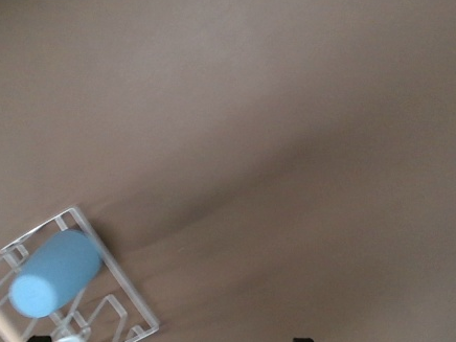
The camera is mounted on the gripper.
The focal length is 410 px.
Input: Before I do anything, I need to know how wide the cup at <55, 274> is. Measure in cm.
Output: 7.0 centimeters
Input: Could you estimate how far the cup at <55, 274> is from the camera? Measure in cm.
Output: 45.1 centimeters
